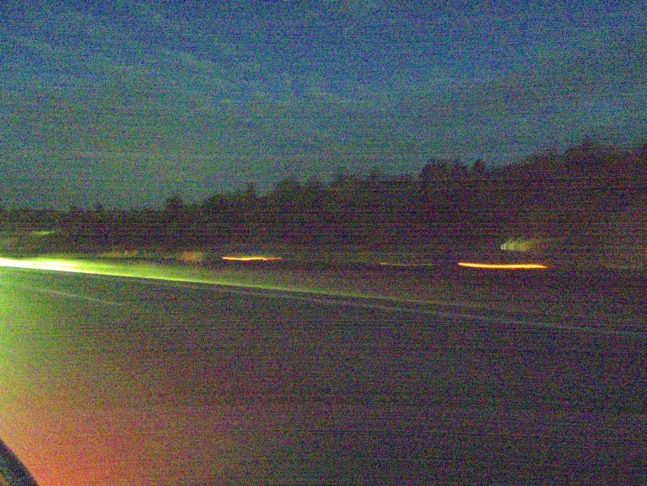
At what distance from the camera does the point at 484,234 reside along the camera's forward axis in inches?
1403

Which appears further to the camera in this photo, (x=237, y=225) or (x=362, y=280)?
(x=237, y=225)

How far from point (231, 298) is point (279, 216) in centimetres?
4246

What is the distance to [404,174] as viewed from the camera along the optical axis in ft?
180

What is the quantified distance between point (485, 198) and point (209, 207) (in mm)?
52019

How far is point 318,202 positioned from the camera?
164 ft

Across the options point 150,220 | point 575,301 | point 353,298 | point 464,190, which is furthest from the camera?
point 150,220

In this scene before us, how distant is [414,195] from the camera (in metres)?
41.7

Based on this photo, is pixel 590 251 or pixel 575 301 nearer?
pixel 575 301

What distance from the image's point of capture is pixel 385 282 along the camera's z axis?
11.0 metres

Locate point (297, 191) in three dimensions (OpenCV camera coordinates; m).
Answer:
(-4.13, -7.66, 62.17)

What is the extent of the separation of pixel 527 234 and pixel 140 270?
28.2 m

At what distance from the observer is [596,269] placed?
8759 mm

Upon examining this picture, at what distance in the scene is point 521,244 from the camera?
1272 inches

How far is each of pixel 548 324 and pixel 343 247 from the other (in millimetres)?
36266

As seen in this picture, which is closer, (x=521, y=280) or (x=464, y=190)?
(x=521, y=280)

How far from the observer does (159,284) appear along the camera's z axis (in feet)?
52.5

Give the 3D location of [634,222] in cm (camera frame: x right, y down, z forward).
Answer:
(2193, -137, 2919)

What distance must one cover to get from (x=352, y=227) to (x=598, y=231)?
70.0 ft

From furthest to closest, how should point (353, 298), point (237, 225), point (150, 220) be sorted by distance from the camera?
1. point (150, 220)
2. point (237, 225)
3. point (353, 298)

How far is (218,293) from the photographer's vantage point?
1273 centimetres

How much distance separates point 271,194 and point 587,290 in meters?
54.4

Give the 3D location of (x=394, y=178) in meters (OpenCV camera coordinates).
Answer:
(10.27, -9.17, 59.42)
